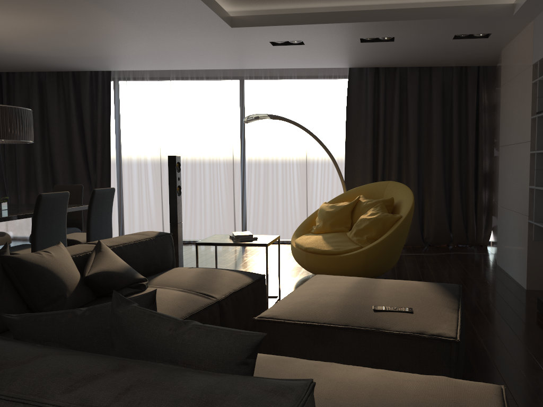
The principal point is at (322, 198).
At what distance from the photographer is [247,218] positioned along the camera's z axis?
7021 millimetres

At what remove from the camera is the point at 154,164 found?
22.9 feet

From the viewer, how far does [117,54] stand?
555 centimetres

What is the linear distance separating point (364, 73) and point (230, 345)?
5.72 metres

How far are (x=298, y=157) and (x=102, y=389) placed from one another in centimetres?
596

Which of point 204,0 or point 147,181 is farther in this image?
point 147,181

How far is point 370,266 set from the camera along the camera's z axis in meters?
4.30

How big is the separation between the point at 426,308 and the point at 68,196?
3218 mm

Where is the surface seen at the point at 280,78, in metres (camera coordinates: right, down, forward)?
(-0.63, -1.78, 6.88)

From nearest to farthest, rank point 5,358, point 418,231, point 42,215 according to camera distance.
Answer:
1. point 5,358
2. point 42,215
3. point 418,231

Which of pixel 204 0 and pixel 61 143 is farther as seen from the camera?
pixel 61 143

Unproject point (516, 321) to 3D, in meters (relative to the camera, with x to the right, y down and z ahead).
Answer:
(1.47, 0.93, 3.53)

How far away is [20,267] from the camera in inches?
88.3

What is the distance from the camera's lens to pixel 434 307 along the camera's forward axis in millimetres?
2535

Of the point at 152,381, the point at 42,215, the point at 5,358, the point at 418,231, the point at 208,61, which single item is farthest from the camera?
the point at 418,231

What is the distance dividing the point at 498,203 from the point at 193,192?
4292 mm

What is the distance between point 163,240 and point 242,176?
3.44 metres

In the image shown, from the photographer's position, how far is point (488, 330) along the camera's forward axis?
11.0 feet

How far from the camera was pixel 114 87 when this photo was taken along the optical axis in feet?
22.7

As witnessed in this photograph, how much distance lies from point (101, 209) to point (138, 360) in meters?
3.72

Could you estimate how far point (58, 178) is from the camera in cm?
684

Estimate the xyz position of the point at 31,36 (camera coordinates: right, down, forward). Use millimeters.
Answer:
(-2959, -1653, 4741)

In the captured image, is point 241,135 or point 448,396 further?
point 241,135
